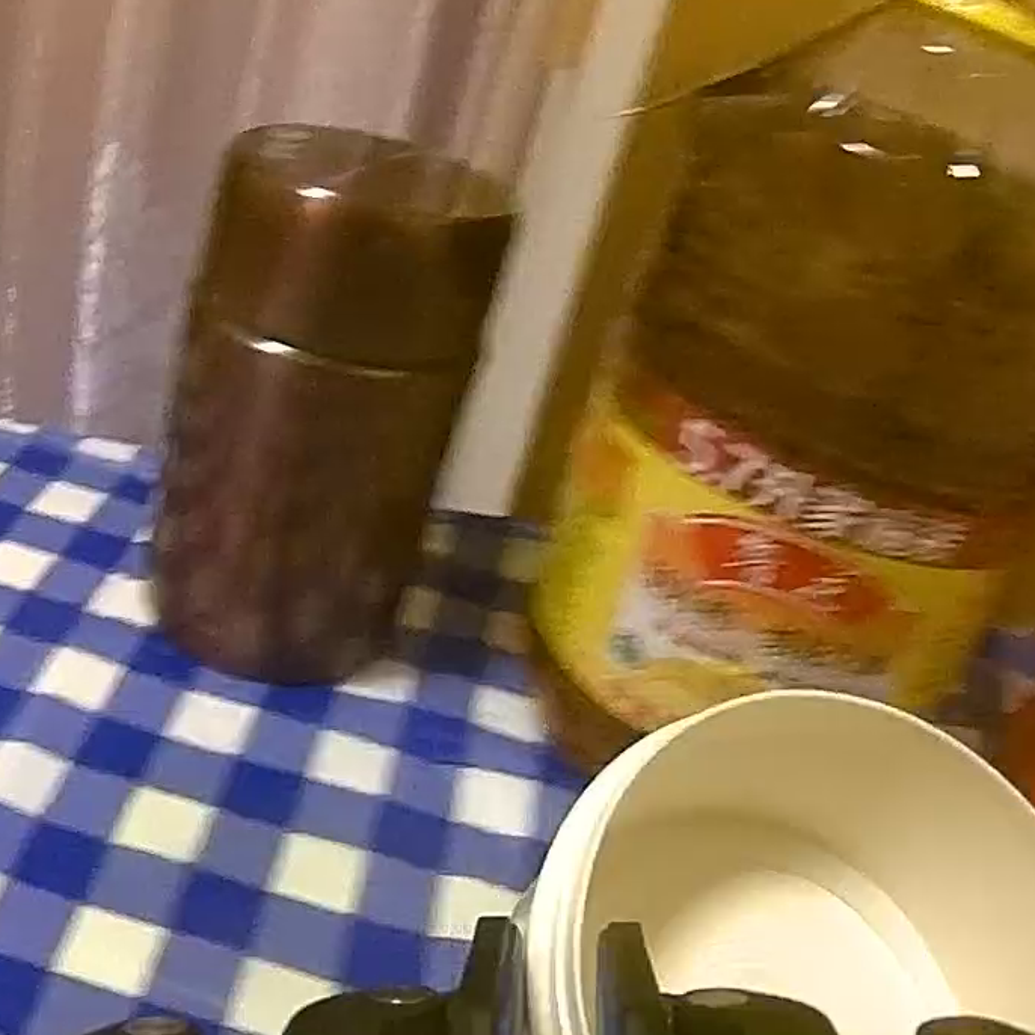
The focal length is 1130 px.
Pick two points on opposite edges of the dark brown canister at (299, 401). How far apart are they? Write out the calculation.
Real span: about 10.5 cm
Opposite edges: (175, 369), (450, 440)
Span in the image = sqrt((450 - 175)^2 + (440 - 369)^2) = 284 px
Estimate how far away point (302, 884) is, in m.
0.361
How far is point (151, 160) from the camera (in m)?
1.201
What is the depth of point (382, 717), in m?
0.438
